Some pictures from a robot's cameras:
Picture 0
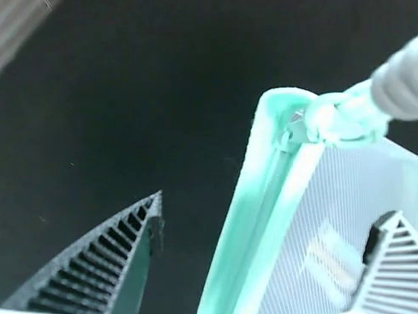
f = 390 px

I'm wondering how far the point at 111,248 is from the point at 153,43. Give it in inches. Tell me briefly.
Looks like 13.9 inches.
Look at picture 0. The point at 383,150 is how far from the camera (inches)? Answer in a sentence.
I'd estimate 13.6 inches.
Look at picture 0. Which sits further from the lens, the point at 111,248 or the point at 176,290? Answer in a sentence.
That's the point at 176,290.
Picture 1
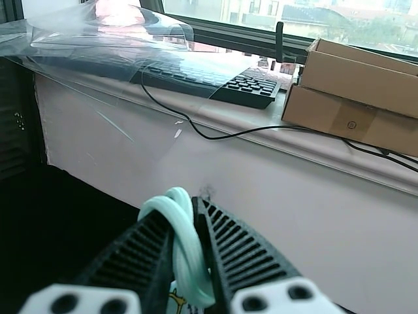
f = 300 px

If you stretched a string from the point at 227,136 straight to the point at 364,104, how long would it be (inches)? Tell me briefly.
Around 6.6 inches, point to point.
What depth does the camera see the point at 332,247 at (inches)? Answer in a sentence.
The camera is 17.4 inches from the point at 332,247.
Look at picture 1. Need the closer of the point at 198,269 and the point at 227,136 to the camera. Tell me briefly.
The point at 198,269.
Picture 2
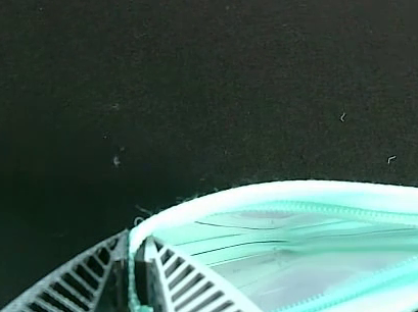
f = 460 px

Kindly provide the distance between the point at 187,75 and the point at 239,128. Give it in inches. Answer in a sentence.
I get 1.9 inches.
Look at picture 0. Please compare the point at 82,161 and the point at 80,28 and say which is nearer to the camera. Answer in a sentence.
The closer one is the point at 82,161.
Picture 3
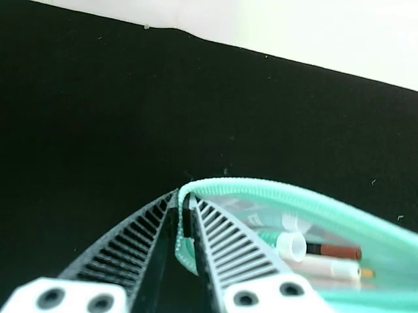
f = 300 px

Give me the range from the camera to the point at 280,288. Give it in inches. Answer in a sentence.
Its depth is about 3.0 inches.
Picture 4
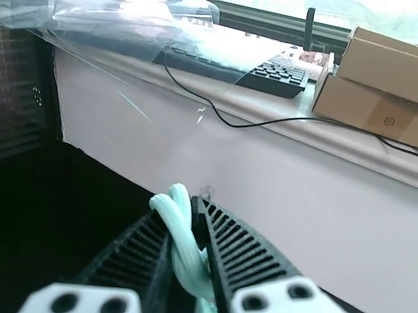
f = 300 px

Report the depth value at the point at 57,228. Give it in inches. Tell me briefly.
Roughly 20.3 inches.
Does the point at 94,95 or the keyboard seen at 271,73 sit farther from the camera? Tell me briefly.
the point at 94,95
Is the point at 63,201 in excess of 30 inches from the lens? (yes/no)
No
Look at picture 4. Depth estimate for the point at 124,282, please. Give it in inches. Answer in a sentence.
That's 3.3 inches.
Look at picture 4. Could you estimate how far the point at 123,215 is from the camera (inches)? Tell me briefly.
Roughly 21.8 inches from the viewpoint.
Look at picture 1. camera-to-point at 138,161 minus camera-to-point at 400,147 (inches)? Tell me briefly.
Something like 6.9 inches.
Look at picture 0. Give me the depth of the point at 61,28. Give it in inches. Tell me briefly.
Roughly 17.7 inches from the viewpoint.
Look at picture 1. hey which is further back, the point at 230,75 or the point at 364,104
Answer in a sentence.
That would be the point at 230,75.
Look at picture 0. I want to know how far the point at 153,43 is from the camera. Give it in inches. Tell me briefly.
Maybe 16.7 inches.
